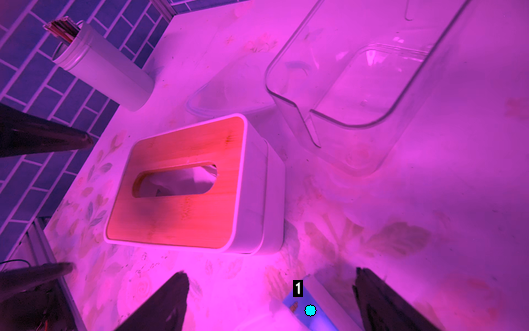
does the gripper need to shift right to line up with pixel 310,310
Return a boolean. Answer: True
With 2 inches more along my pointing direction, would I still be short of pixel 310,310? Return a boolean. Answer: False
